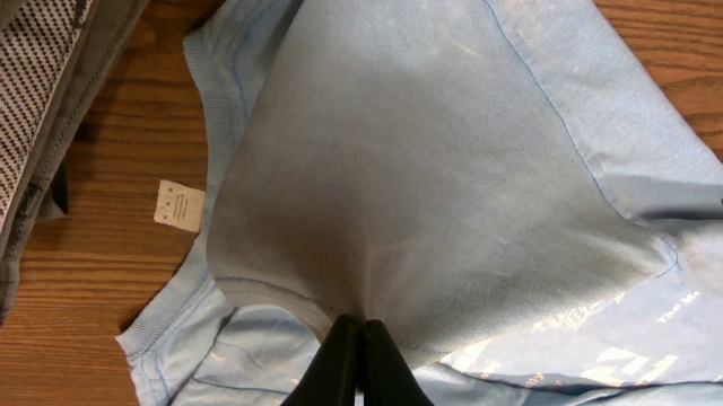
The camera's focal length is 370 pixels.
The real-world distance between pixel 238,353 and pixel 333,370 is approximately 20.0 cm.
Pixel 497,318 has a depth from the camera of 23.1 cm.
Of pixel 130,98 and pixel 685,203, the lower depth value goes to pixel 130,98.
Of pixel 170,311 and pixel 333,370, the one farther from the camera is pixel 170,311.
Pixel 630,263 lies at roughly 22.4 cm from the camera.
Seen from the camera, pixel 238,353 lies at a depth of 23.8 cm.
